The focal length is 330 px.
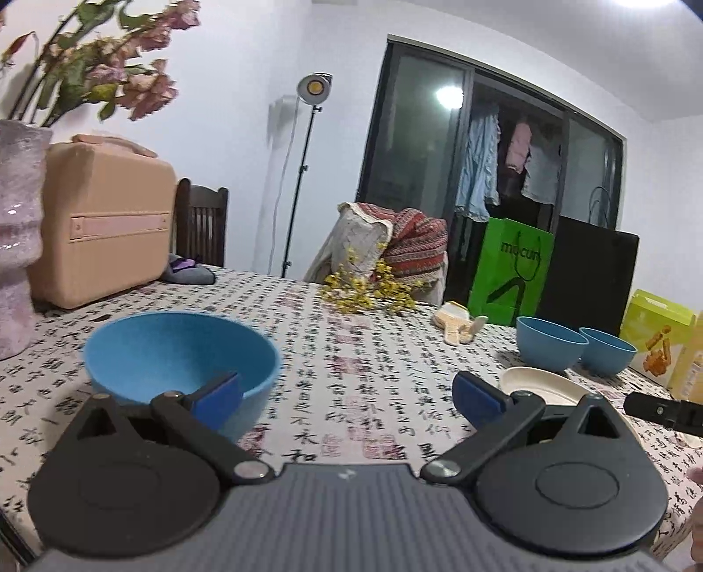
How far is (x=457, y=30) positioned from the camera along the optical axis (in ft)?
6.014

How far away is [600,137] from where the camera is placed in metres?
2.097

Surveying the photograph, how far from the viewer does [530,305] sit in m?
0.800

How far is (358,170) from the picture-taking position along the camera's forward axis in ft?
6.685

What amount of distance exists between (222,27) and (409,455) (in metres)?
1.312

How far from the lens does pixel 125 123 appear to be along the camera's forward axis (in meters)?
0.559

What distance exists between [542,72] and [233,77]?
2.435 meters

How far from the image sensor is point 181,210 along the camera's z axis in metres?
0.901

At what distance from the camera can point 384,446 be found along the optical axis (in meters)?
0.263

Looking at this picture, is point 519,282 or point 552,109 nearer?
point 519,282

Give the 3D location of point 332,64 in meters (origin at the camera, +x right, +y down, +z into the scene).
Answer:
(-0.112, -1.580, 1.873)

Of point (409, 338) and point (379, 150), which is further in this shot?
point (379, 150)

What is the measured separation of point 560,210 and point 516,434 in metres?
2.868

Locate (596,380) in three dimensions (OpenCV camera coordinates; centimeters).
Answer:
(48.8, 17.1, 49.2)

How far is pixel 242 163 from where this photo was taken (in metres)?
1.468

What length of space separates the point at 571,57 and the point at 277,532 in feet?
11.182

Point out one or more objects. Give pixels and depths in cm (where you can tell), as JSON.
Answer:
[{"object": "blue bowl", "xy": [176, 352], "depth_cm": 27.2}, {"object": "pink vase", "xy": [18, 238]}, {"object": "beige case", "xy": [106, 225], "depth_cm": 38.6}]

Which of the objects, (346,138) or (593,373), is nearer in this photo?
(593,373)
